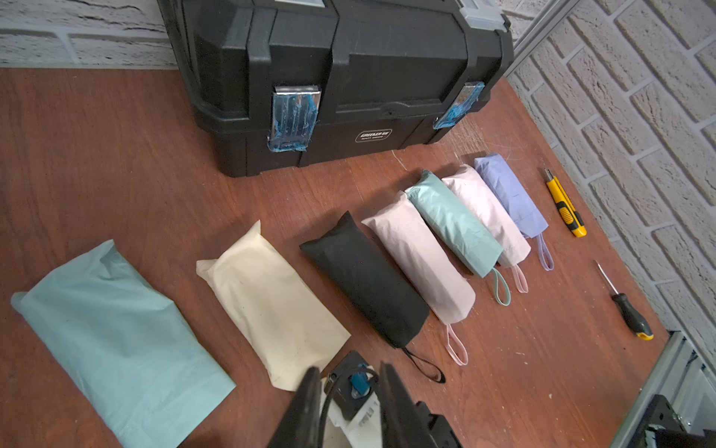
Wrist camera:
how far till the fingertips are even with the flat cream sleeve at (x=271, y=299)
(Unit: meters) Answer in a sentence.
In the gripper's forward direction, the gap from the tips to the flat cream sleeve at (x=271, y=299) measures 0.149 m.
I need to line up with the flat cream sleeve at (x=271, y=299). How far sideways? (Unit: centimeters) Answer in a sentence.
With respect to the gripper tips, the lateral displacement of the flat cream sleeve at (x=271, y=299) is 8.8 cm left.
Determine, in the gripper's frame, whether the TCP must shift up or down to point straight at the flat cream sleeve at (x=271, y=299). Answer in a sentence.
In the gripper's frame, the vertical direction toward the flat cream sleeve at (x=271, y=299) is down.
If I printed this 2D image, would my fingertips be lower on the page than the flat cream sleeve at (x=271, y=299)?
Yes.
